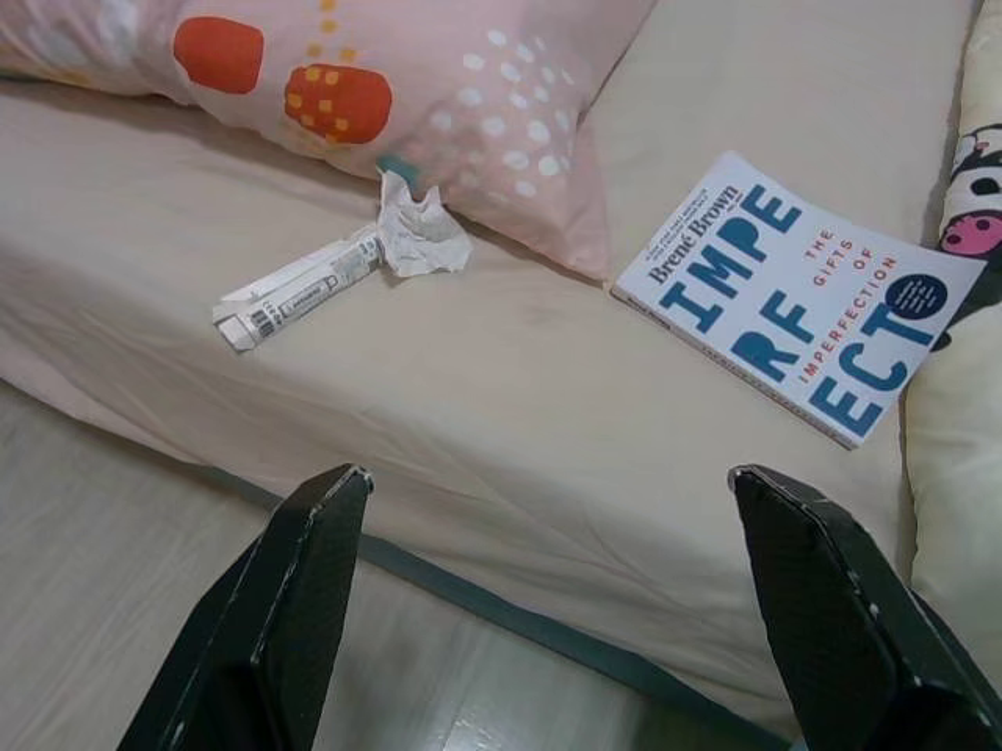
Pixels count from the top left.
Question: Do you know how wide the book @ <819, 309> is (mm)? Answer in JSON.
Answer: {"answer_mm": 201}

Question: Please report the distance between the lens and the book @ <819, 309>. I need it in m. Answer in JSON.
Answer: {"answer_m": 0.459}

